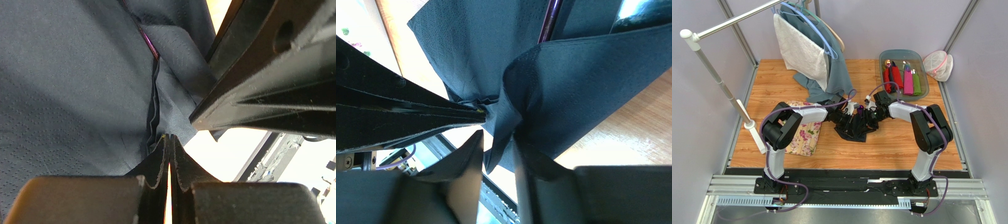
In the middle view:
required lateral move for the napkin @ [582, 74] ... Right.
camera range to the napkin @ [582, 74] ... 84 mm.
